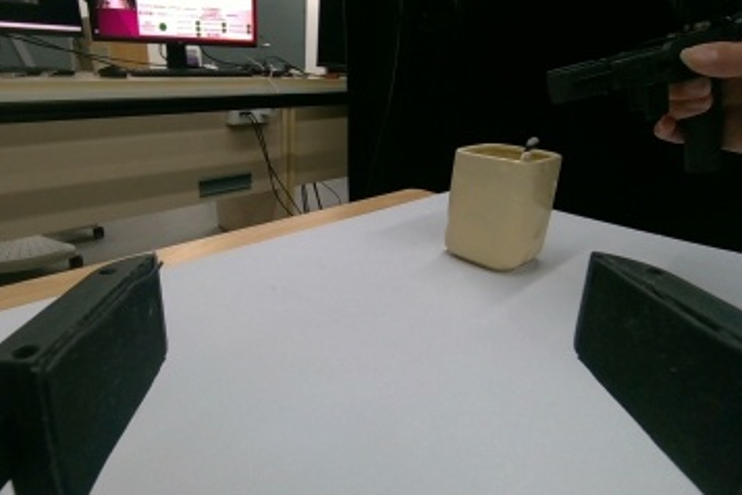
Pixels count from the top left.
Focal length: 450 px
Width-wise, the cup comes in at 97 millimetres.
